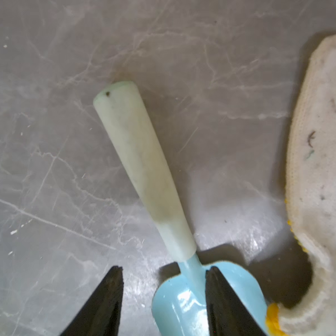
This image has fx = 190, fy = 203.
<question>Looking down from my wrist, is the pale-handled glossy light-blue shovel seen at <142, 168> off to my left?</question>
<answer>Yes</answer>
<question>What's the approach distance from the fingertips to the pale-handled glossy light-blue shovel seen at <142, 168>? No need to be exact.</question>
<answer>Approximately 3 cm.</answer>
